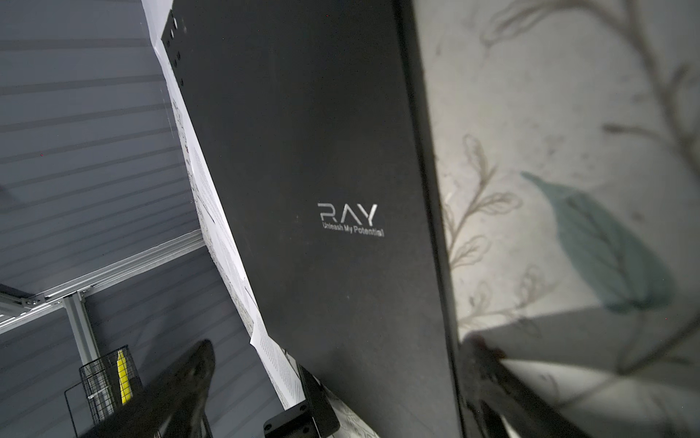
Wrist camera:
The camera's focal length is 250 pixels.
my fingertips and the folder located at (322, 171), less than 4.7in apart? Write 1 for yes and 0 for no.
1
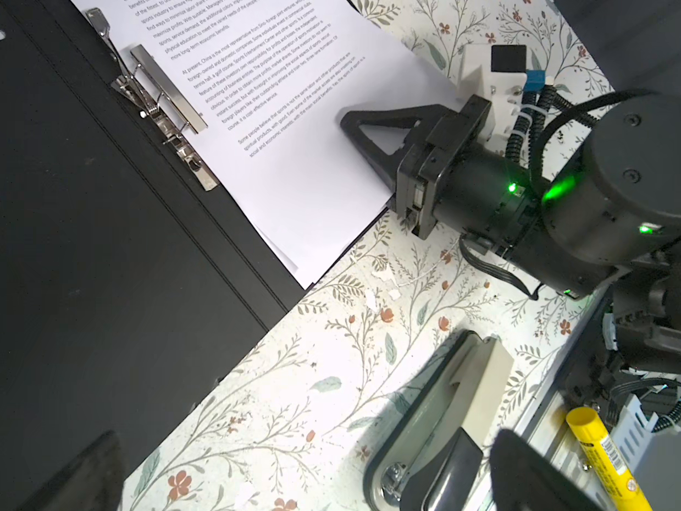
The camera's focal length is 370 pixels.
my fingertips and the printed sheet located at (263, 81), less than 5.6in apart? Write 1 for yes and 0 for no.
0
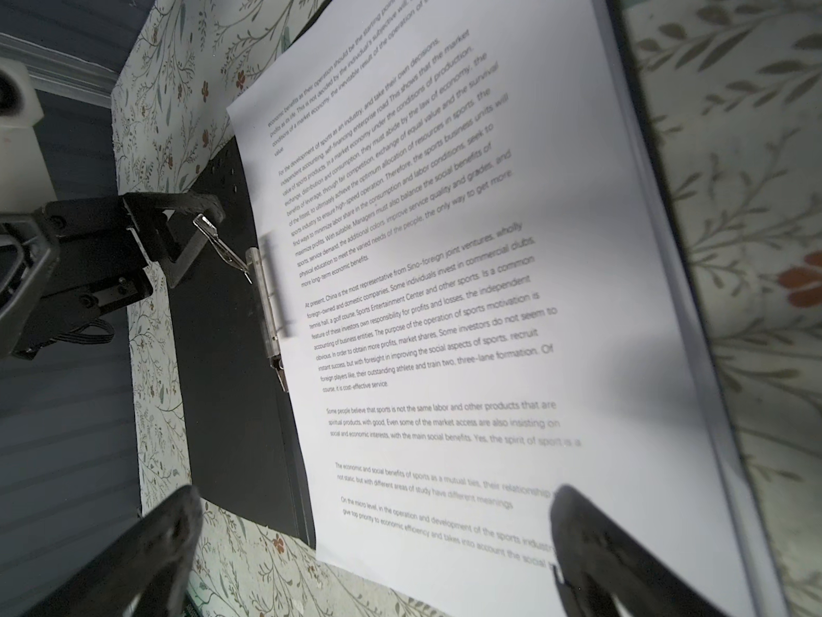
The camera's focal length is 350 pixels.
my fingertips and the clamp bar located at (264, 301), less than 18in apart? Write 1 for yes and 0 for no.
1
